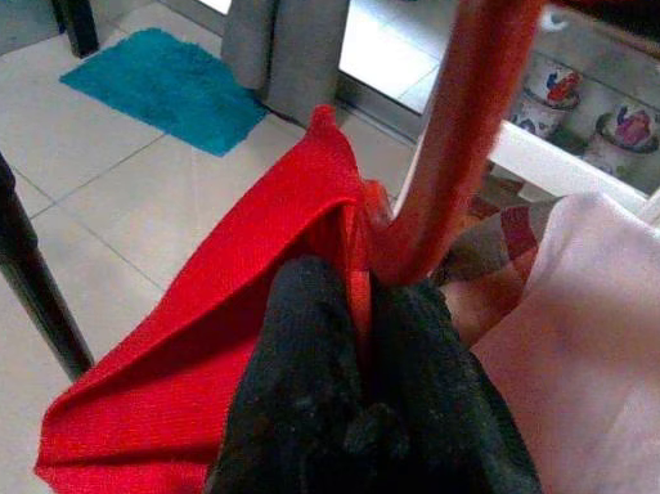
The surface at [214, 158] vs the surface at [341, 349]: is the first one nearer the camera? Reply YES or NO.
Answer:
NO
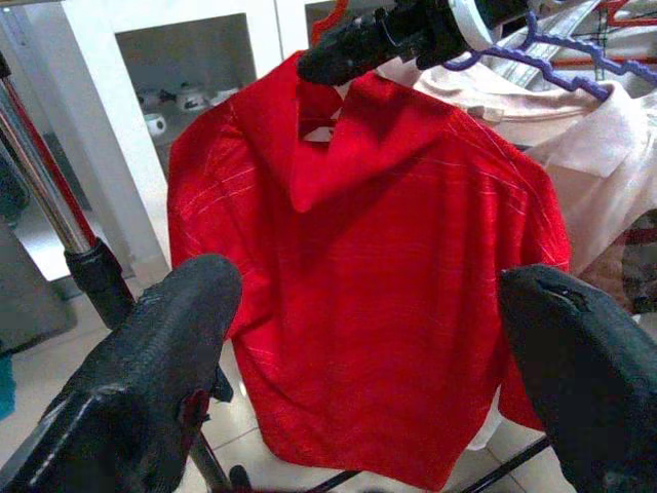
The surface at [635, 374] vs the surface at [264, 264]: is the first one nearer the camera? Reply YES or NO.
Answer:
YES
